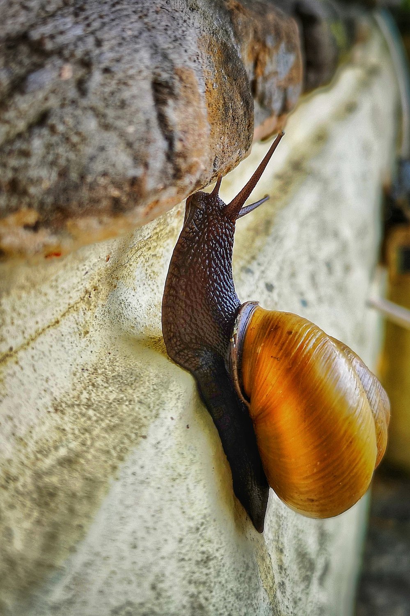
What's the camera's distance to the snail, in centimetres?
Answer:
6 centimetres
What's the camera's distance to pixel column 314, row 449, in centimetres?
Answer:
6 centimetres
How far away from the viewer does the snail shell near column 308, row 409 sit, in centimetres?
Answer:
6 centimetres
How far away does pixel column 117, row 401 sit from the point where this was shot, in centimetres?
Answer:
7 centimetres
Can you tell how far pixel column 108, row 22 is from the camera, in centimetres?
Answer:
5 centimetres
